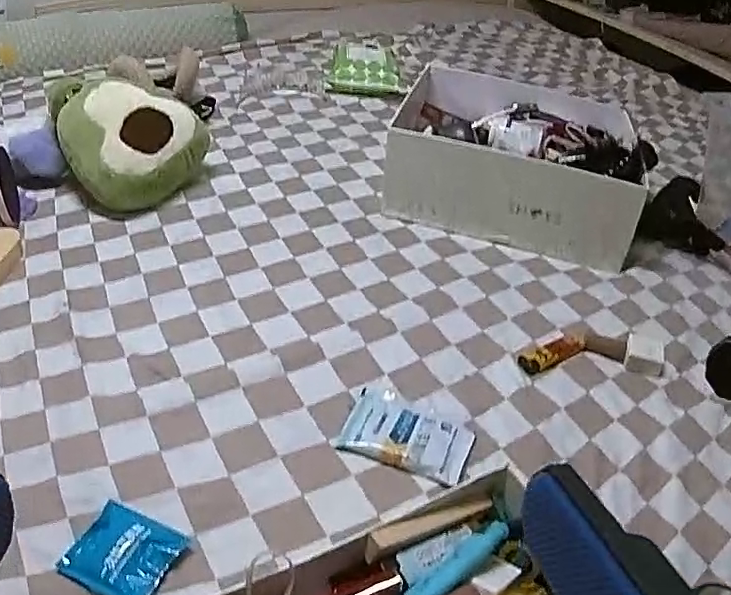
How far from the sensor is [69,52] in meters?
1.030

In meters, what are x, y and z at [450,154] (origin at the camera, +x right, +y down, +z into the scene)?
(0.098, -0.158, 0.673)

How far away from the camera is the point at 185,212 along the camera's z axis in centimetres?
69.4

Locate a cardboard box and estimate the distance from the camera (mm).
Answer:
(315, 561), 318 mm

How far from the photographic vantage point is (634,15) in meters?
1.424

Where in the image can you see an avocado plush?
(130, 141)

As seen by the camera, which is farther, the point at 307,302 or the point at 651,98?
the point at 651,98

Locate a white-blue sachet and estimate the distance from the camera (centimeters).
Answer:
(406, 433), 46.4 centimeters

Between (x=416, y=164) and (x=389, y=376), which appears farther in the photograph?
(x=416, y=164)

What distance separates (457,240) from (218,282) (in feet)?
0.939

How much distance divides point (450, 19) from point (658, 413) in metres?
1.220

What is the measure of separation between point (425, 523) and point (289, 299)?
0.293m

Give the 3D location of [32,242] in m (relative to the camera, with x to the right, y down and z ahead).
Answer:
(-0.372, -0.063, 0.616)

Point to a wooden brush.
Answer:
(551, 351)

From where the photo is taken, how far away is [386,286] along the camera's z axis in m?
0.626

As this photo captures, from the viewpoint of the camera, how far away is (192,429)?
1.467ft

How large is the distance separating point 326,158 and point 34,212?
0.399 metres

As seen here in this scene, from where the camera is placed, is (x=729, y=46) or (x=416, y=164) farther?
(x=729, y=46)

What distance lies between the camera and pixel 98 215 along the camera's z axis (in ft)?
2.192

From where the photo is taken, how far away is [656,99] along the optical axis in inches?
47.73

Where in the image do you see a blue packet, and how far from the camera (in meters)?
(125, 553), 0.340 meters

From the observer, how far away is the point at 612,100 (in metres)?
1.158
